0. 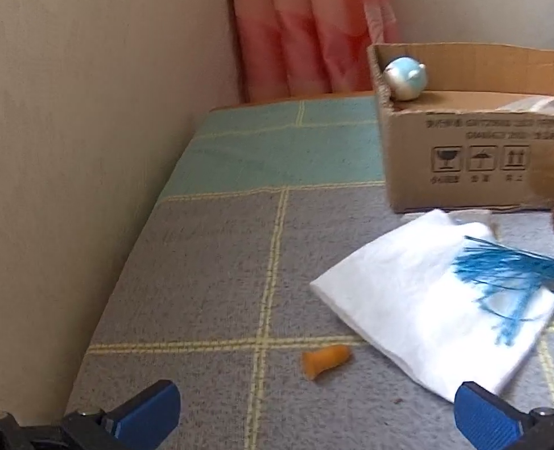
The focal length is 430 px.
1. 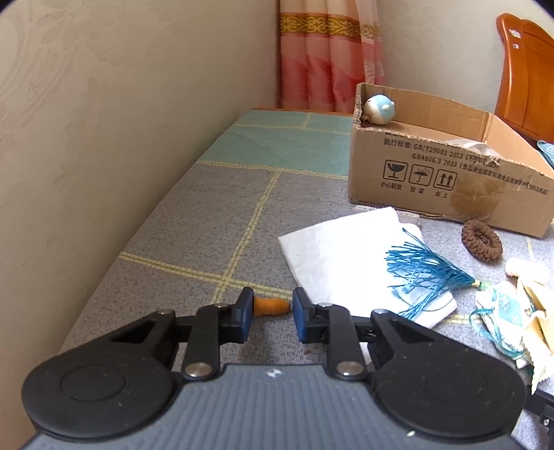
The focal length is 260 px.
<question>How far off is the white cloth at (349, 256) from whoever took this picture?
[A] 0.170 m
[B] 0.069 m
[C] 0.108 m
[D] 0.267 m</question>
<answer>A</answer>
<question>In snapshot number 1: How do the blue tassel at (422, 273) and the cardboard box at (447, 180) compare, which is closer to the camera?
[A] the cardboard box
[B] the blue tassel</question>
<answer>B</answer>
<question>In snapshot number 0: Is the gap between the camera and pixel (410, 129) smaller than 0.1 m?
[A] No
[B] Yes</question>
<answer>A</answer>
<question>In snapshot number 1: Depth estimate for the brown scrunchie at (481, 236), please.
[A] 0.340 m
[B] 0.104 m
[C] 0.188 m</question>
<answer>C</answer>
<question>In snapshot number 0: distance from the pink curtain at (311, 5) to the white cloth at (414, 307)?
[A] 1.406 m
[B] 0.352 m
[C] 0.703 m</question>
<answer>C</answer>
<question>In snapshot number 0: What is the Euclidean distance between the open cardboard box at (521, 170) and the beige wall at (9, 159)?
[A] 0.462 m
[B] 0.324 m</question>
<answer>B</answer>
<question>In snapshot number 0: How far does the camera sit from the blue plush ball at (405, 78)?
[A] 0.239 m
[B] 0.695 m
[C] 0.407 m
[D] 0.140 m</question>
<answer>C</answer>
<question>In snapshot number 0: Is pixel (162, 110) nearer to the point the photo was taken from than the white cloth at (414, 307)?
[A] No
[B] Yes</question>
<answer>A</answer>
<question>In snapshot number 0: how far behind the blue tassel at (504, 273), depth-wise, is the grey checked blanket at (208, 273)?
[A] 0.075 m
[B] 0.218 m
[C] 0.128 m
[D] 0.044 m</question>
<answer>A</answer>
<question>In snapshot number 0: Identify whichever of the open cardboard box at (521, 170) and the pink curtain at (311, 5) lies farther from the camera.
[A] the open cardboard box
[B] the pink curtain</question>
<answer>B</answer>
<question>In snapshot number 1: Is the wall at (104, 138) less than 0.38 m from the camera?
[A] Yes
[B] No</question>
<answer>A</answer>
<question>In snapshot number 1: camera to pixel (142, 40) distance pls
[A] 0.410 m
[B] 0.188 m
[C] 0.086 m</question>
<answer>B</answer>
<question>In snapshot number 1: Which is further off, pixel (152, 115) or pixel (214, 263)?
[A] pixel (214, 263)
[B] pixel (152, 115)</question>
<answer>B</answer>
